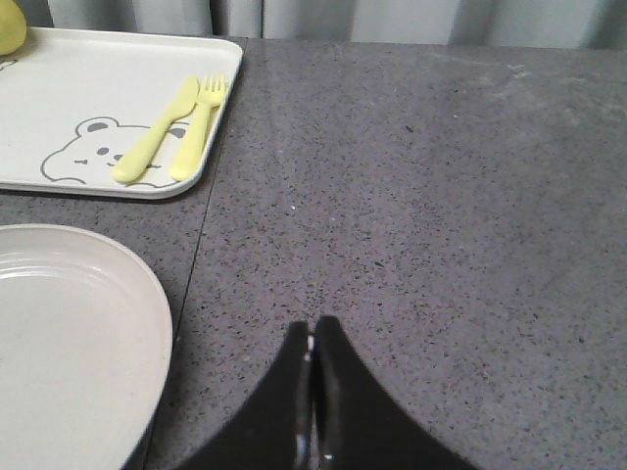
Which is farther out, the surface at (450, 125) or the surface at (582, 205)?
the surface at (450, 125)

Which is farther out, the surface at (254, 403) or the surface at (266, 277)?
the surface at (266, 277)

Which is farther out, the surface at (606, 401) or the surface at (571, 313)?
the surface at (571, 313)

In this picture, how far from the camera is the surface at (259, 282)?
about 309 millimetres

Length of the straight line joining the surface at (571, 313) and the surface at (582, 205)?
about 116 millimetres

Between the surface at (266, 277) and the surface at (450, 125), how far is it?
about 251 millimetres

